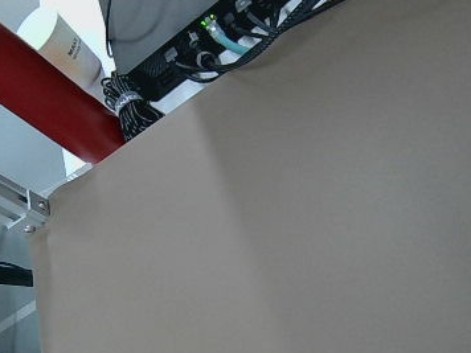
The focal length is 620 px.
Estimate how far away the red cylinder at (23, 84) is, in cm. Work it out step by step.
Real span ~ 6.2 cm
Edge pixels: (5, 107), (45, 58)
Span in pixels = sqrt((45 - 5)**2 + (107 - 58)**2) = 63 px
Distance = focal length * real span / span in pixels = 620 * 6.2 / 63 = 61.0 cm
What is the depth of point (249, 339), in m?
0.441
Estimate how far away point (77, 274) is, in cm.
56.9
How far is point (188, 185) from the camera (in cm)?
52.9
